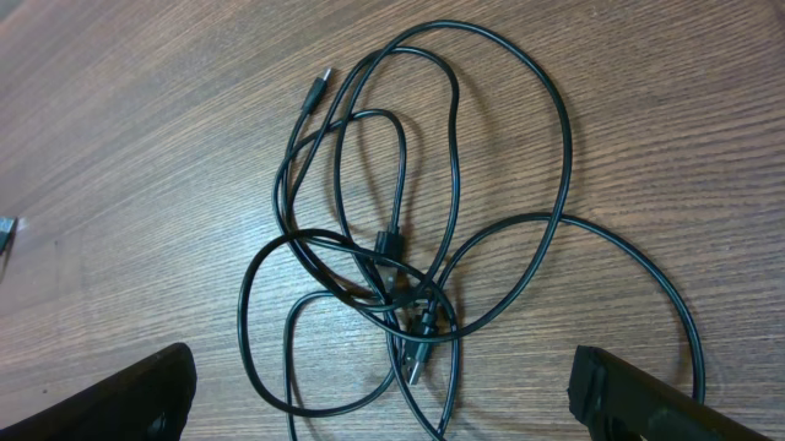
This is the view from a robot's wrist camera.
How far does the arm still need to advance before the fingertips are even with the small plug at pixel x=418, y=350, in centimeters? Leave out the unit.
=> 7.0
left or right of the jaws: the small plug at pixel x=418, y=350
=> right
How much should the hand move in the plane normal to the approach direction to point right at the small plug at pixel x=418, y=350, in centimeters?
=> 1.4 to the right, 6.0 down
